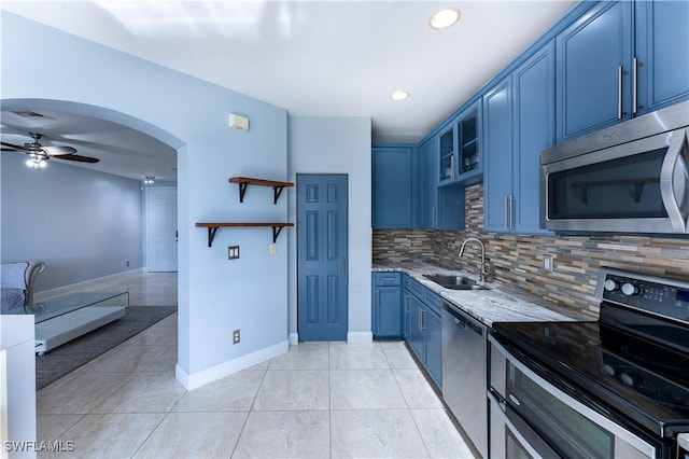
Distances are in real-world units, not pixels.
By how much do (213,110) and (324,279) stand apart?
6.75ft

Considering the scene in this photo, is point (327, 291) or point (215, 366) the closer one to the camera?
point (215, 366)

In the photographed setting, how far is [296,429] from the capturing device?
182 cm

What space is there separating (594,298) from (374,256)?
249 centimetres

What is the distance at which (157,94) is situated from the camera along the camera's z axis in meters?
2.09

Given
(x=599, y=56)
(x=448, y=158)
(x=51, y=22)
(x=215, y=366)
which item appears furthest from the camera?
(x=448, y=158)

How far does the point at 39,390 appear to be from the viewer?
2.20 meters

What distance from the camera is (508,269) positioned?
7.48 feet

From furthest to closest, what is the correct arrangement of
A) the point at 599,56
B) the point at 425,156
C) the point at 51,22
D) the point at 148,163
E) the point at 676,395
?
the point at 148,163, the point at 425,156, the point at 51,22, the point at 599,56, the point at 676,395

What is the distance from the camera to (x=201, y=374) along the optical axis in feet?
7.60

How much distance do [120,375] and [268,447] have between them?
177cm

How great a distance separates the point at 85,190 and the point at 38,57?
5860 millimetres

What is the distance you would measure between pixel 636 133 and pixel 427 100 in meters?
1.87

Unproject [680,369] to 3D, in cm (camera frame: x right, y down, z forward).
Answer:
(118, 49, 92)

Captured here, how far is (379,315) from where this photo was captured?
316 cm

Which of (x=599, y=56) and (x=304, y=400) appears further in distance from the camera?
(x=304, y=400)

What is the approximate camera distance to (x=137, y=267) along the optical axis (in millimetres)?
7461

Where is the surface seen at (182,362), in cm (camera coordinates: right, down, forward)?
(-146, 119, 236)

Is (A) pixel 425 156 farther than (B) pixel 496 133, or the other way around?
(A) pixel 425 156

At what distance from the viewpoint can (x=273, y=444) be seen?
1692 millimetres

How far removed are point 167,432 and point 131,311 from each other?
3.27m

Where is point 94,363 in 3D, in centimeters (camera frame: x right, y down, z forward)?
(-252, 135, 264)

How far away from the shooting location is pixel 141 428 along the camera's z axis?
1818 mm
